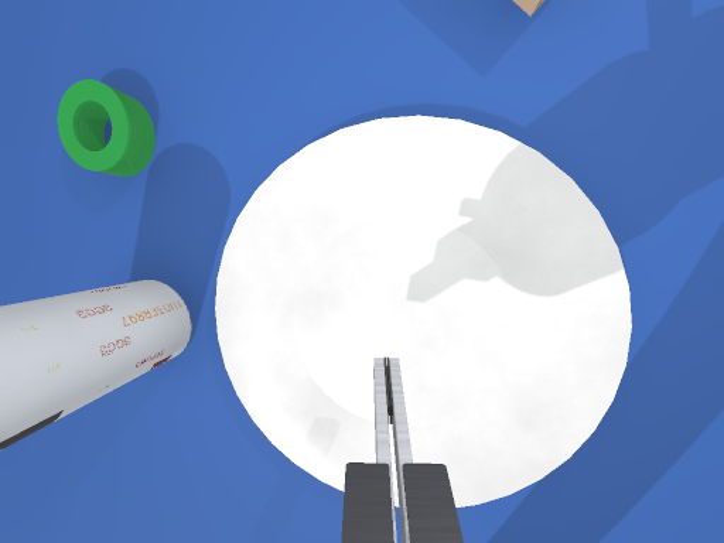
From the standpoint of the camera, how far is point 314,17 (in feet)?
0.533

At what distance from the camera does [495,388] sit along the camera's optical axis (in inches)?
6.80

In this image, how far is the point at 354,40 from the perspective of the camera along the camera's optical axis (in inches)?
6.32

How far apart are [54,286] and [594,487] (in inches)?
17.43

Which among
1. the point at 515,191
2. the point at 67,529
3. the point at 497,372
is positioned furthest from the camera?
the point at 67,529

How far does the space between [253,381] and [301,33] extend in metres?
0.234

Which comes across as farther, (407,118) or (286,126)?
(286,126)

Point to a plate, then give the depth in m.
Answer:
[430,292], 0.171 m

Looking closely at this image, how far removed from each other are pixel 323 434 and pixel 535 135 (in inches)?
9.38

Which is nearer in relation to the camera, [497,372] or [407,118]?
[407,118]

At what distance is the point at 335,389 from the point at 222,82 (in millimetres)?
226

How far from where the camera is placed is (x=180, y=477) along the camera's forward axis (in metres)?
0.236

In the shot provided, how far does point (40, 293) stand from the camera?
23.2cm

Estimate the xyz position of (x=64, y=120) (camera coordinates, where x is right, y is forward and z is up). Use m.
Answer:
(-0.203, 0.181, 0.103)

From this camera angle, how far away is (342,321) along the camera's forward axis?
0.184 meters

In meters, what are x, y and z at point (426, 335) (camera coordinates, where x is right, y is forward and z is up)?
(0.043, 0.176, -0.043)

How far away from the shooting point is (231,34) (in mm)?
172

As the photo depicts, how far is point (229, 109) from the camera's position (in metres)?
0.180

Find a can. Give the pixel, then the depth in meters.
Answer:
(82, 349), 0.138 meters
